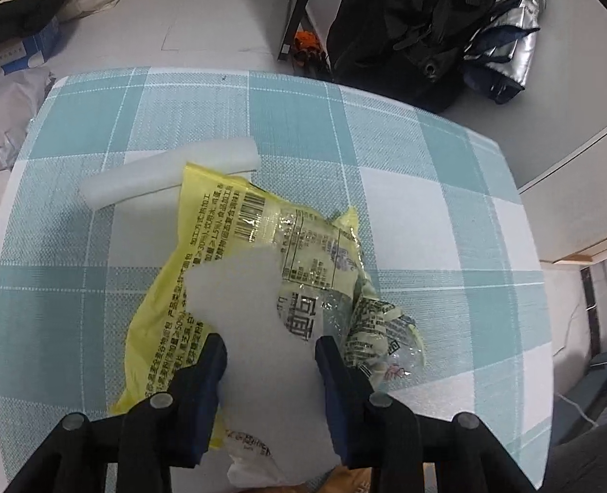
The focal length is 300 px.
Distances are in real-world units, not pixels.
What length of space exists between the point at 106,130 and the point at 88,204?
0.056m

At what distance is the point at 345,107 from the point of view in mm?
207

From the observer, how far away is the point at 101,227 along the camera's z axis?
12.5cm

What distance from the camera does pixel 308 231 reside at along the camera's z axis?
143 mm

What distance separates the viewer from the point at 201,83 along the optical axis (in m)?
0.176

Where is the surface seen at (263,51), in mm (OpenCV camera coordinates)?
(-115, -666, 856)

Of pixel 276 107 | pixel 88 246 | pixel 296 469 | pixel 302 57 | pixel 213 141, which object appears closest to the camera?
pixel 296 469

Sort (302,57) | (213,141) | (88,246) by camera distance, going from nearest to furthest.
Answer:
(88,246)
(213,141)
(302,57)

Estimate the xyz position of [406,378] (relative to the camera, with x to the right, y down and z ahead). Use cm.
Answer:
(6.0, 7.2, 15.0)

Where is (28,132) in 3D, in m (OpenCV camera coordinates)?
(-0.177, -0.083, 0.124)

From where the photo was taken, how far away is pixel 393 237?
0.179m

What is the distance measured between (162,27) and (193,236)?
45.03 inches

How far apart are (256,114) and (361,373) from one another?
16.1cm

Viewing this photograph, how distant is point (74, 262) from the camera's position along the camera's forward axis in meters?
0.115

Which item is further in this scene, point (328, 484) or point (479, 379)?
point (479, 379)

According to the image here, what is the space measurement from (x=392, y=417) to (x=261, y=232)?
93 mm

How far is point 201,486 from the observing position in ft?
0.324

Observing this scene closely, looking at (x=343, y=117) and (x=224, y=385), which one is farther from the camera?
(x=343, y=117)

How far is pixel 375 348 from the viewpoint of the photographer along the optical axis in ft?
0.436

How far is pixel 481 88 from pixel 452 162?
0.166 m

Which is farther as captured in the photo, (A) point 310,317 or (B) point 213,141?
(B) point 213,141

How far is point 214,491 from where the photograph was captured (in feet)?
0.326

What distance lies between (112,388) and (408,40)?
1.401 feet
